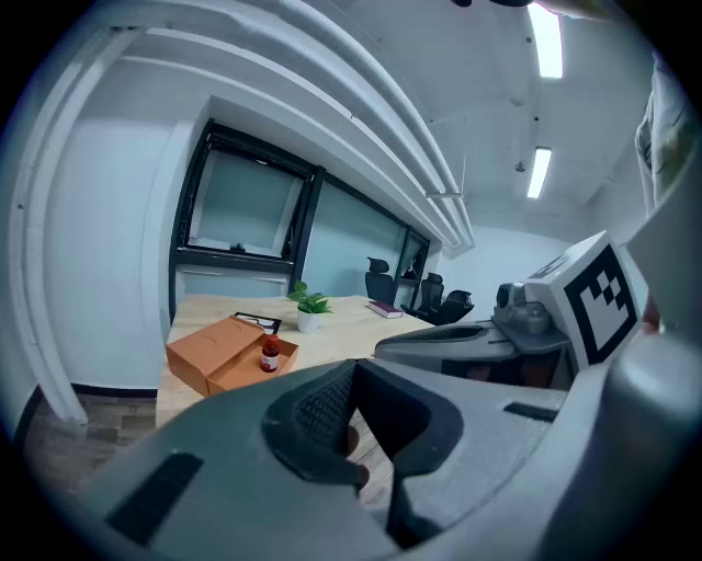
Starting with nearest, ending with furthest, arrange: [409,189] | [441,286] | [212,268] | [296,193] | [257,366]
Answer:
[257,366] < [212,268] < [296,193] < [409,189] < [441,286]

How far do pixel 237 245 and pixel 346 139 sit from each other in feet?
3.985

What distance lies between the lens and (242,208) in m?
1.114

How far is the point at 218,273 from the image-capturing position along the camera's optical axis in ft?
3.313

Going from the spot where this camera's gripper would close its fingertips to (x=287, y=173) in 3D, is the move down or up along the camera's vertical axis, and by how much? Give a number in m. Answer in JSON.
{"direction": "up", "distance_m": 0.921}

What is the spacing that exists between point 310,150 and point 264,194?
510 millimetres

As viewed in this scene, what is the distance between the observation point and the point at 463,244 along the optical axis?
3479mm

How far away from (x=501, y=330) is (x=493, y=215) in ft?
14.799

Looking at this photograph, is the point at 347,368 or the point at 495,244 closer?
the point at 347,368

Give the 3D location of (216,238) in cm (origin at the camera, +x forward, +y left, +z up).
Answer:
(105.9, 106.0, 32.8)

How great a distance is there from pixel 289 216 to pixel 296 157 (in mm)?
509

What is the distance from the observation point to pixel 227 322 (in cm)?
44.2

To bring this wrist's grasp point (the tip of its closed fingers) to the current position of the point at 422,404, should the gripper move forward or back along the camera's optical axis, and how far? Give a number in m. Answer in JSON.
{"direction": "back", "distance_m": 0.057}

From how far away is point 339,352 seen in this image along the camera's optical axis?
1.935 ft

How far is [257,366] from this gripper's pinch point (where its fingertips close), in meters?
0.433

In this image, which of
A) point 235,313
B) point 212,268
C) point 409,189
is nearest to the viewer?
point 235,313

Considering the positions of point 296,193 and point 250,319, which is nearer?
point 250,319

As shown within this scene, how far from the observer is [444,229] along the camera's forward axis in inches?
110.95

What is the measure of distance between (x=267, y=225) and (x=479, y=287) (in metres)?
4.074

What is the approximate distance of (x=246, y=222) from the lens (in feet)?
3.850

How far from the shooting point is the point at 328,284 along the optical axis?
177.3 cm

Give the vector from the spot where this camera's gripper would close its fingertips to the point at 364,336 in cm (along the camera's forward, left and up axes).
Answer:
(64.8, -4.8, -21.5)

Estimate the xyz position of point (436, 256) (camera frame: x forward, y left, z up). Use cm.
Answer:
(308.8, -165.6, 46.8)

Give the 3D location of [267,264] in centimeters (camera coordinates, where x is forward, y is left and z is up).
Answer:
(120.9, 67.0, 12.3)

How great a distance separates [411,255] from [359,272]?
4.921 feet

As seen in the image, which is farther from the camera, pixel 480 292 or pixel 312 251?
pixel 480 292

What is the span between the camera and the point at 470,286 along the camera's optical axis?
3318 mm
